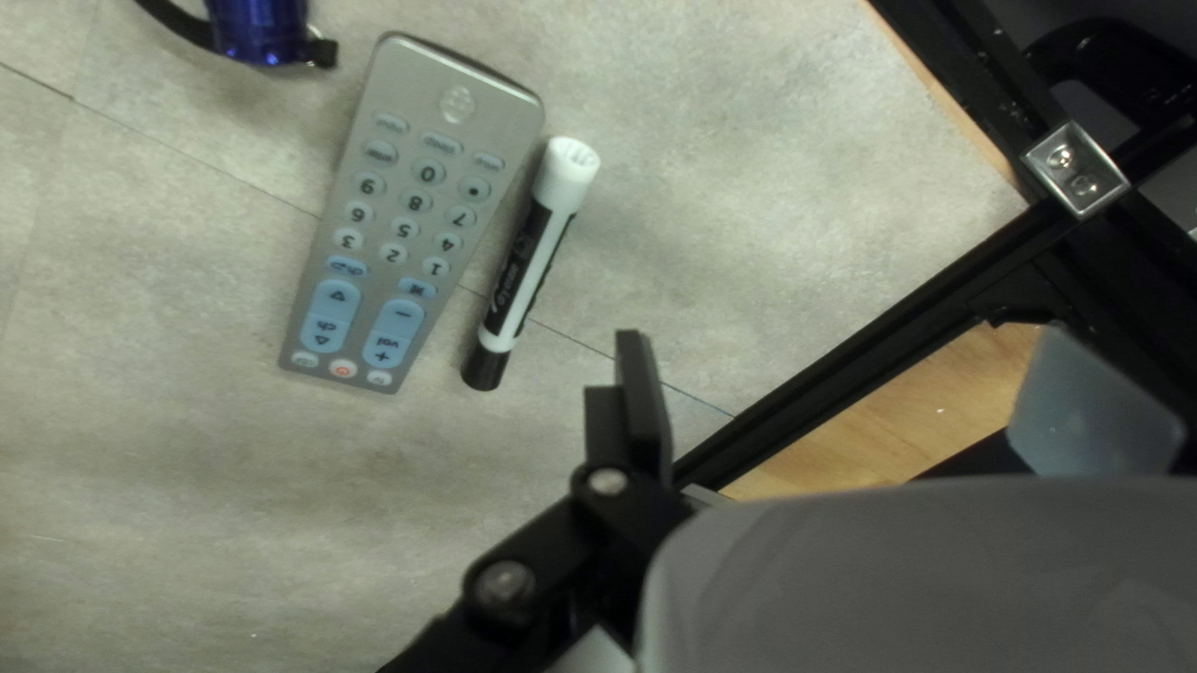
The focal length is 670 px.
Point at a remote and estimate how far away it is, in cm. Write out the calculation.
Position in the image: (446, 120)
Edges: (330, 196), (476, 244)
Apparent span = √((476 - 330)² + (244 - 196)²) = 154 px
Real span ≈ 4.7 cm
Distance from the camera = focal length · real span / apparent span = 670 · 4.7 / 154 = 20.4 cm
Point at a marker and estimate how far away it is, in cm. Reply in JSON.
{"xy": [571, 159], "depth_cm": 21.6}
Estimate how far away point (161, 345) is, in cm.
28.0
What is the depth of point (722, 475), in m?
0.356
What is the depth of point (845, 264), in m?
0.280
